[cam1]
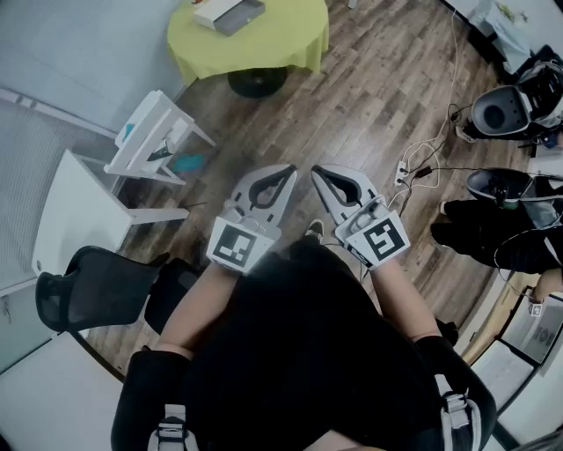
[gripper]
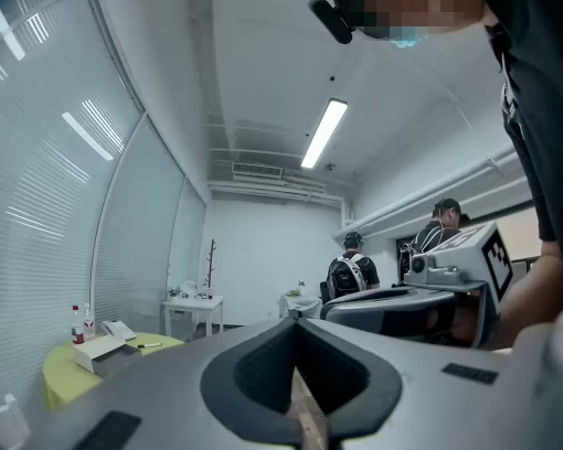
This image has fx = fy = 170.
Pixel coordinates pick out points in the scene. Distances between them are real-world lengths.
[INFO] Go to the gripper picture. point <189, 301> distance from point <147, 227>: 1.1 meters
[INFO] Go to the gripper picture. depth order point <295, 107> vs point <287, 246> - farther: point <287, 246>
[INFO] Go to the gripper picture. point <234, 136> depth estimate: 2.8 meters
